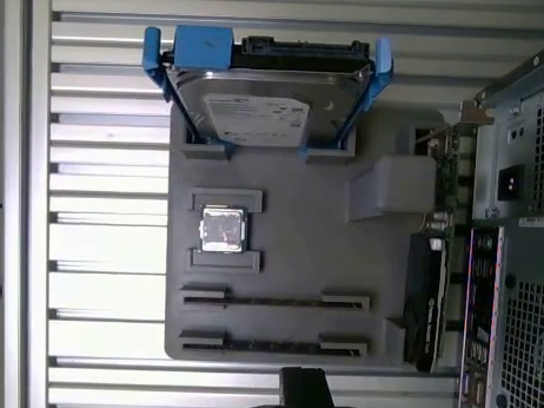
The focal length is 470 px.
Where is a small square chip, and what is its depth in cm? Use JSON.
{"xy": [223, 222], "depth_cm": 35.5}
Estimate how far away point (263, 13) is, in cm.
36.6
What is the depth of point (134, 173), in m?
0.37
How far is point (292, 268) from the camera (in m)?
0.37
